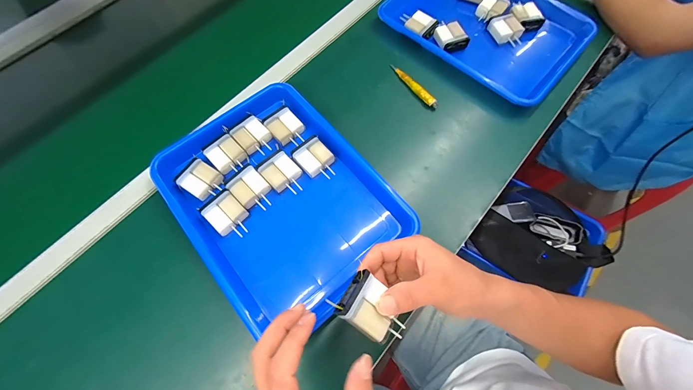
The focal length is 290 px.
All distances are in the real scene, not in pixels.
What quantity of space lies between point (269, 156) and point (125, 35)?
1125 mm

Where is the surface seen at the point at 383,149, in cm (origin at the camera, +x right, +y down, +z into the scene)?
(6.0, -7.5, 48.2)

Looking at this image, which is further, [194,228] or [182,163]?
[182,163]

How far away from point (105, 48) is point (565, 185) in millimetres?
1842

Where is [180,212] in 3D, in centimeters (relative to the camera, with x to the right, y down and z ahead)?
(-22.5, 2.3, 39.7)

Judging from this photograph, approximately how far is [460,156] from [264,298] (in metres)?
0.356

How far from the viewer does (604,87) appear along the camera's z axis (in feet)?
2.265

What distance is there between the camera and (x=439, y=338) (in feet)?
1.652

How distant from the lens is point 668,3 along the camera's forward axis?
1.565 feet

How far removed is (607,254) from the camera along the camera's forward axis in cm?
69.1

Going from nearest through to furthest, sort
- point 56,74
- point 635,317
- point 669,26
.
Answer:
point 635,317, point 669,26, point 56,74

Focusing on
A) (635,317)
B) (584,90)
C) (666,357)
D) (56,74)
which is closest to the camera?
(666,357)

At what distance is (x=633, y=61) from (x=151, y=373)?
1.013 metres

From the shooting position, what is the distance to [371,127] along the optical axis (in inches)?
19.48

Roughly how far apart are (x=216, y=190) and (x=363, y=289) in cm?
26.6

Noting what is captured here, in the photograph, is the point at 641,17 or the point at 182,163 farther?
the point at 641,17

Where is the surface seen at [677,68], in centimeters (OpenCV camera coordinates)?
(63.6, -24.3, 56.5)

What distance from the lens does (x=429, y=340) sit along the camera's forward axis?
510mm

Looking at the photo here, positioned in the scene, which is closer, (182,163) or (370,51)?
(182,163)

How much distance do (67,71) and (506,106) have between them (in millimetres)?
1384

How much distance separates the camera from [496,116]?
49.8 cm

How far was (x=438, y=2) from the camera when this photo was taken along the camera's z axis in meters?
0.588

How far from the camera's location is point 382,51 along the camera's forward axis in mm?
540
